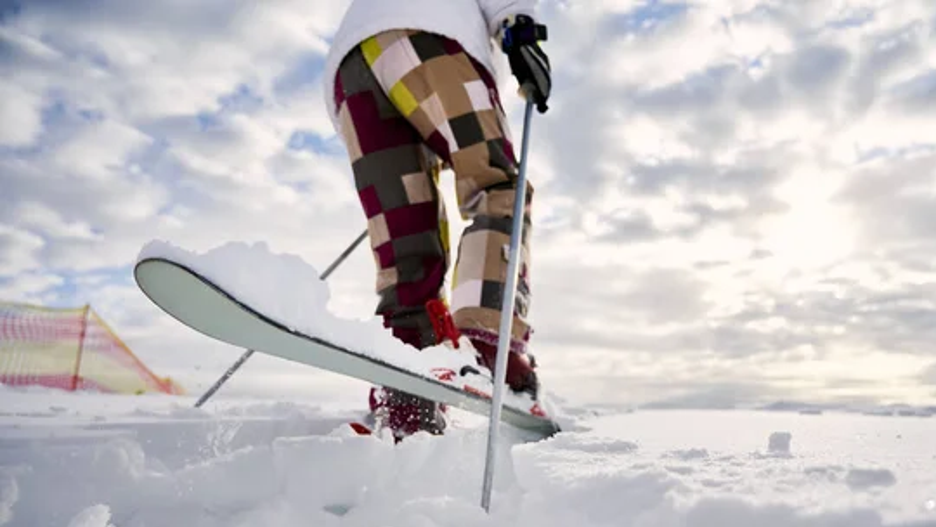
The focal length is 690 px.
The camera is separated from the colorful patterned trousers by 7 feet.
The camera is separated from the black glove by 6 feet.
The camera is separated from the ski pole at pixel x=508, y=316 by 5 feet.
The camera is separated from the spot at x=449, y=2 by 7 feet.
